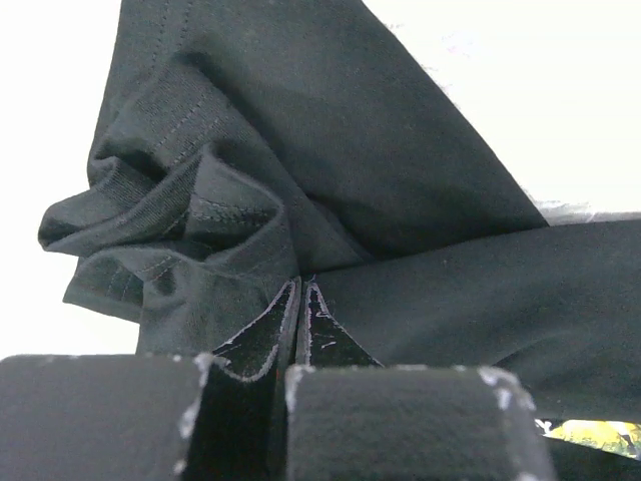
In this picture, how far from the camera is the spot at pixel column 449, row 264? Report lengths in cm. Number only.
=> 14.9
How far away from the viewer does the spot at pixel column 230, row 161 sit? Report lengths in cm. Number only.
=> 12.7
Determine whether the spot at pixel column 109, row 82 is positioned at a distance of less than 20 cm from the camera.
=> Yep
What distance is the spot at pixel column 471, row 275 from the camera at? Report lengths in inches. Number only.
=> 5.8
